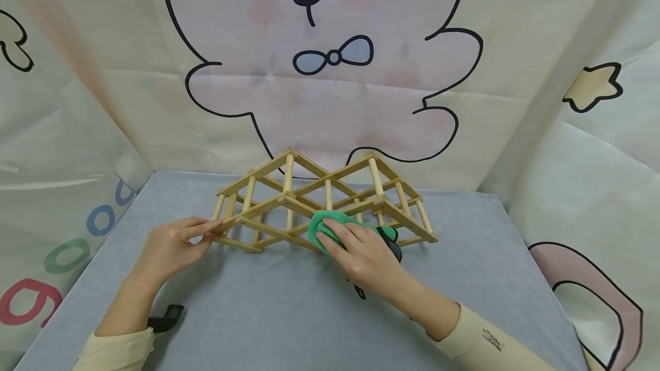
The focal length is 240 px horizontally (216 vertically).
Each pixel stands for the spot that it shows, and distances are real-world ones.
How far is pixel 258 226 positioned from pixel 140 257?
180 millimetres

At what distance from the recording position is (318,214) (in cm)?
38.7

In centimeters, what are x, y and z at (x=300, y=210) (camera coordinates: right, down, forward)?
(-4.2, 4.0, 38.3)

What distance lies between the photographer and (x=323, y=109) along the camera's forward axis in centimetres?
56.8

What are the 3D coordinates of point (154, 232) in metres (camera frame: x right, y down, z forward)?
(-0.265, 0.078, 0.368)

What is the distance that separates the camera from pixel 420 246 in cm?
58.9

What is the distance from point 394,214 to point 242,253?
344 mm

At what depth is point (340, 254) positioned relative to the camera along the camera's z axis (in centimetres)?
34.0

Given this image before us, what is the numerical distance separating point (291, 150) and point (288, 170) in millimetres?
49

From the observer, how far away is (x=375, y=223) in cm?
61.1

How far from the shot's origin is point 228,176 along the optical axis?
0.684 metres

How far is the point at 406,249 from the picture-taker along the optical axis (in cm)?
58.4

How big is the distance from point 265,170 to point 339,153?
25.6 centimetres

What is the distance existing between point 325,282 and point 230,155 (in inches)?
17.02

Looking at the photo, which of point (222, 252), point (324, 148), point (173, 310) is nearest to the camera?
point (173, 310)

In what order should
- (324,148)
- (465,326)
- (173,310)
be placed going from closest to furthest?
(465,326) < (173,310) < (324,148)

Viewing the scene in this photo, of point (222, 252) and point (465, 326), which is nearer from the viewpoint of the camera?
point (465, 326)

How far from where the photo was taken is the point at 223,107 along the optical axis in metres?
0.546

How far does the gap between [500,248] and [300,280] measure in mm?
509

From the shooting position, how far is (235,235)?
0.555 meters

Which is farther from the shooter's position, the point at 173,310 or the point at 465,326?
the point at 173,310

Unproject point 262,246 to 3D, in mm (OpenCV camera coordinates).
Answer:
(-138, 140, 515)

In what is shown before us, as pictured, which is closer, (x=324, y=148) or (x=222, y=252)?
(x=222, y=252)
